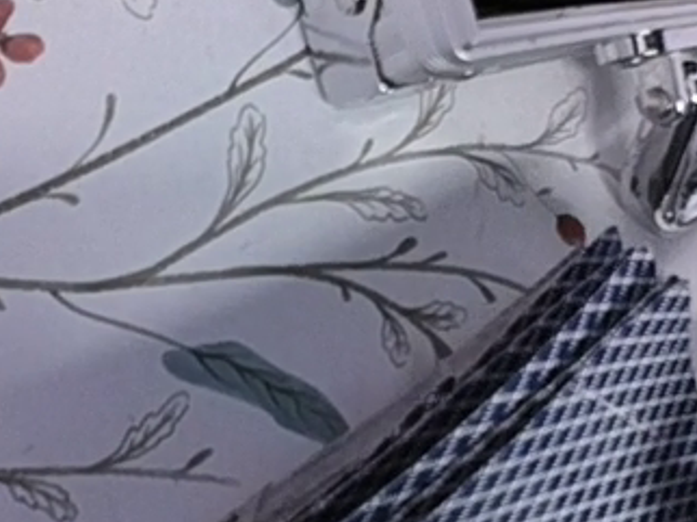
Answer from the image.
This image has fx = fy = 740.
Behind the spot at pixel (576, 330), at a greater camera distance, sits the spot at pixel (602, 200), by 0.04 meters.
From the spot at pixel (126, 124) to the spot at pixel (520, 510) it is 0.07 meters.
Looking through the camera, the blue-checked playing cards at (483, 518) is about 0.08 meters away.
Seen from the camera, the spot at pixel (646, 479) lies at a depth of 0.10 meters.
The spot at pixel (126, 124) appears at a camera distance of 0.09 meters.
